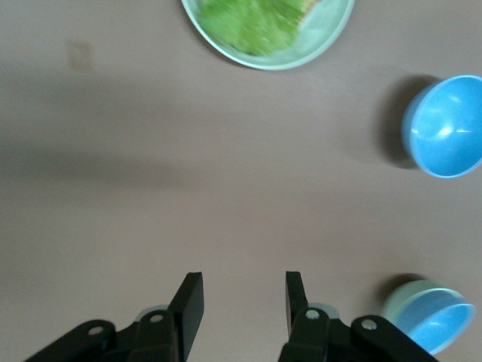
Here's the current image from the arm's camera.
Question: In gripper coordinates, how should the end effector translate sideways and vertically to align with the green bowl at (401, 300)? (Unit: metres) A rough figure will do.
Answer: right: 0.22m and down: 0.17m

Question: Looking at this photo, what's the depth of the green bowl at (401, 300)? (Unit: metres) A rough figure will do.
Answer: 0.48m

